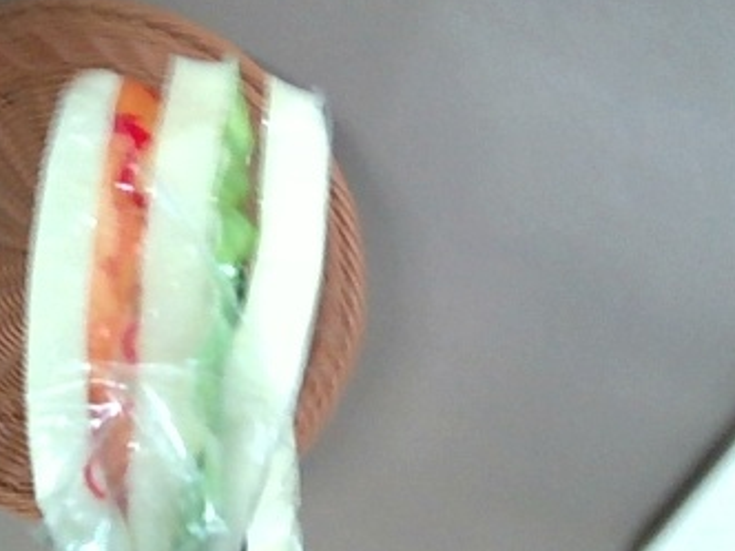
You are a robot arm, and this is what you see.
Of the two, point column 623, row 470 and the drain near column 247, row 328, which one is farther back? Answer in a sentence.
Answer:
I can't answer that: there isn't a drain in the photo.
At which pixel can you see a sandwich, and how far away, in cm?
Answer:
column 178, row 328, 14.9cm
